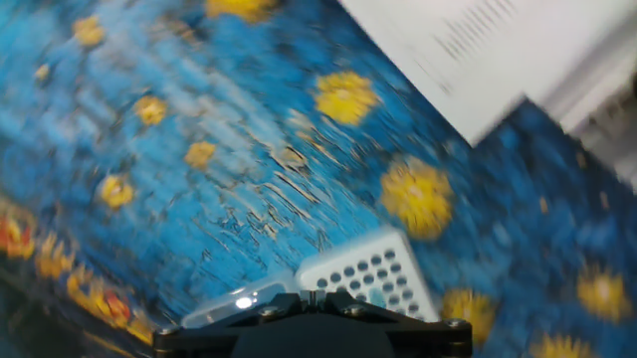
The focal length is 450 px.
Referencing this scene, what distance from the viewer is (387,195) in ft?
1.219

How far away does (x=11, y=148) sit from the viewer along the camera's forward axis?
366 millimetres

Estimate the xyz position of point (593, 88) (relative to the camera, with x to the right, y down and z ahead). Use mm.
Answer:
(224, -72, 372)

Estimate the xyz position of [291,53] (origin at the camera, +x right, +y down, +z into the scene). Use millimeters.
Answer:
(-25, -99, 368)

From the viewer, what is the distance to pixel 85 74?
36.5 cm

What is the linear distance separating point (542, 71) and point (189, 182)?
11.95 inches

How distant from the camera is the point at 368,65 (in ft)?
1.209

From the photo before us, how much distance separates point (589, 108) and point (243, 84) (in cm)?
28.6

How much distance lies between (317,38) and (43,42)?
22.1cm

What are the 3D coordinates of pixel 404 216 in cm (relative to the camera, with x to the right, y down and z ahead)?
(6.9, 3.4, 37.2)

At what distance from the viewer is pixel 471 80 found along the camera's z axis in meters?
0.367

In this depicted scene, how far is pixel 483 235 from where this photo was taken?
14.73 inches

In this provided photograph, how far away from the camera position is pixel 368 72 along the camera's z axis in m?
0.369

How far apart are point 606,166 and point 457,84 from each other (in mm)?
143

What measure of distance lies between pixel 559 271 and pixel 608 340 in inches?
2.87

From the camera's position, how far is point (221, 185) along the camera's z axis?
1.214 ft

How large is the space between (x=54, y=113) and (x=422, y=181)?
0.305m

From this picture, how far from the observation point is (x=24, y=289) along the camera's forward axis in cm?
37.1
